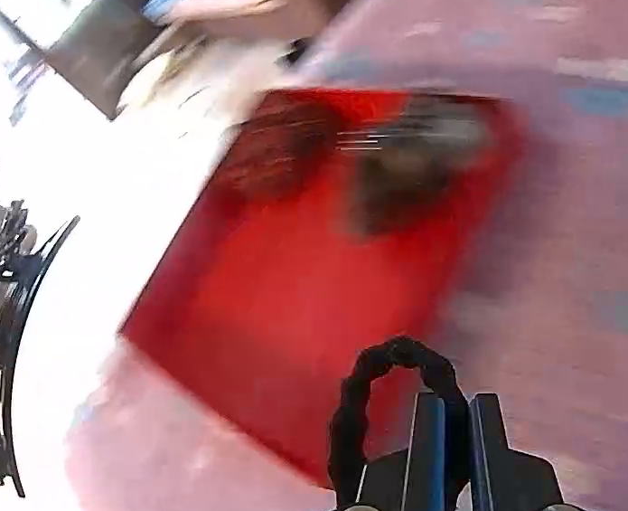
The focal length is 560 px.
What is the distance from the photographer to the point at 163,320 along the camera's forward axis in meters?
0.432

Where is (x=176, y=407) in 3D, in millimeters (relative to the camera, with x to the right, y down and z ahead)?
(-103, 107, 386)

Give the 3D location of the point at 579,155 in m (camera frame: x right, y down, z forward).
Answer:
(0.150, -0.059, 0.288)

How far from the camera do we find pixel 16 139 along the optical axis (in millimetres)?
4201

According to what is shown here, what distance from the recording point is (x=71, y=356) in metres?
2.215

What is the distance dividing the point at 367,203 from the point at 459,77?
15.1 centimetres

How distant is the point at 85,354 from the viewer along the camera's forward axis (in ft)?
7.039

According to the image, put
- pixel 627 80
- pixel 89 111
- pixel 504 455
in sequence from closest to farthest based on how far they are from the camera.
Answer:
pixel 504 455, pixel 627 80, pixel 89 111

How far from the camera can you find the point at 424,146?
0.288 m

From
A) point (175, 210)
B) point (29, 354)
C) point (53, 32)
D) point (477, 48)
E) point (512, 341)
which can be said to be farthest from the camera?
point (53, 32)

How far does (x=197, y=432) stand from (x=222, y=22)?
8.666ft

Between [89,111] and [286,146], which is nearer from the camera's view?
[286,146]

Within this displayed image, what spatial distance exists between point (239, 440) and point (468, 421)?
0.835 ft

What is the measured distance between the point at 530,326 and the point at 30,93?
15.900 ft

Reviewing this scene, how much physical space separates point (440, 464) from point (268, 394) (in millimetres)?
253

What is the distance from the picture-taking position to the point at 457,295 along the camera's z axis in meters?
0.292

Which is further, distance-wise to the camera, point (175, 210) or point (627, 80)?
point (175, 210)

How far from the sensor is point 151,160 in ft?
8.718

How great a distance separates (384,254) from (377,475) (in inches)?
9.79

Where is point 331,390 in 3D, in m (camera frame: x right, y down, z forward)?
(0.008, 0.076, 0.308)

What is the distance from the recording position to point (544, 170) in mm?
298

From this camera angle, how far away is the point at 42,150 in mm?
4036

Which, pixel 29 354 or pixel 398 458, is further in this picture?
pixel 29 354
